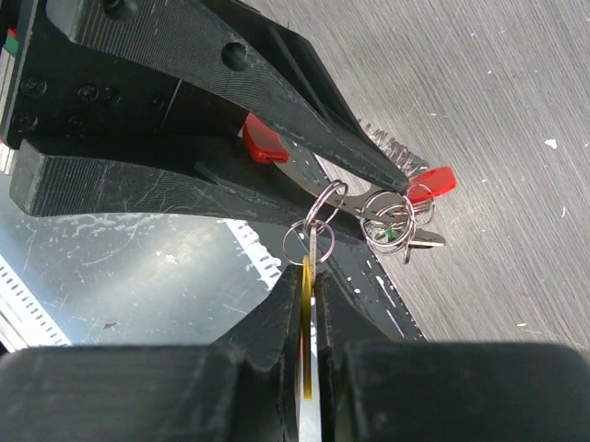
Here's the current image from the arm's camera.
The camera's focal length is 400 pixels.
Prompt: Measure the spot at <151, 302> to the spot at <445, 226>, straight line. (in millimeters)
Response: ~374 millimeters

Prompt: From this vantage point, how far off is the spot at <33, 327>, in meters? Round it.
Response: ~0.61 meters

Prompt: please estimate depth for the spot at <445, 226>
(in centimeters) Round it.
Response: ~39 centimeters

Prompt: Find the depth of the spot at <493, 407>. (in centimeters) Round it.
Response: ~3 centimeters

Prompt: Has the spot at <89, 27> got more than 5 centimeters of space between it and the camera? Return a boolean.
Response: true

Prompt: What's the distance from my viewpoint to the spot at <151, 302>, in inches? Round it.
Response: ~21 inches

